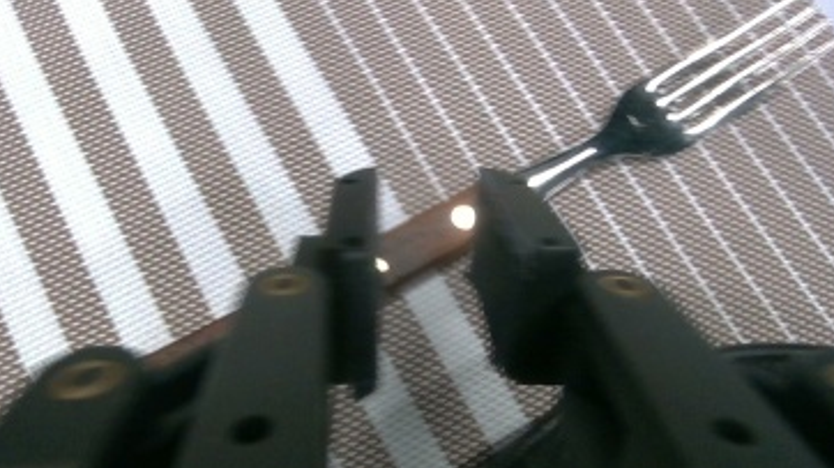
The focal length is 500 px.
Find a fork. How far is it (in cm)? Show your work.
Pixel: (710, 88)
Endpoints: (658, 74), (696, 140)
Span in the image = √((696 - 658)² + (140 - 74)²) = 76 px
Real span ≈ 2.3 cm
Distance = focal length × real span / span in the image = 500 × 2.3 / 76 = 15.1 cm
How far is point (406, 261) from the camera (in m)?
0.118
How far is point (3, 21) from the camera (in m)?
0.133
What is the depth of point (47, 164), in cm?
12.6
